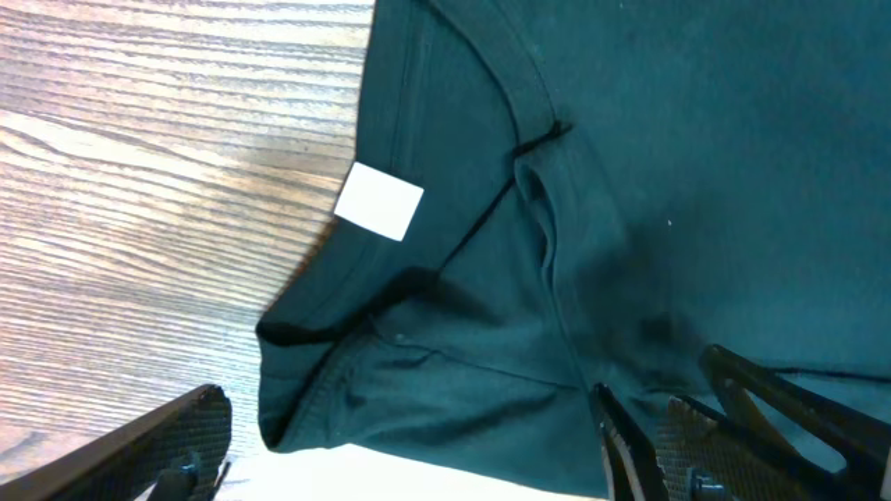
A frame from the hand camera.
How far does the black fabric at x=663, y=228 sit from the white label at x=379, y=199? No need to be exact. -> 15 cm
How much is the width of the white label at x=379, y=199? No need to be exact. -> 3 cm
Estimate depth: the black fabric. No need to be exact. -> 24 cm
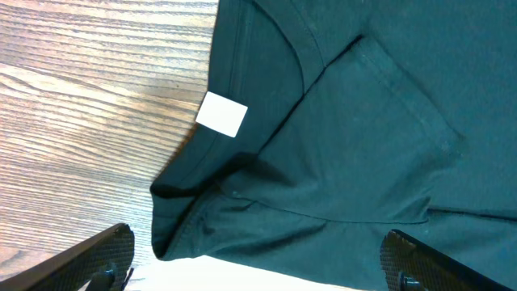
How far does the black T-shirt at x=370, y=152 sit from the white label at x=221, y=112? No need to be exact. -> 14 cm
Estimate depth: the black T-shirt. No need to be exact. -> 23 cm
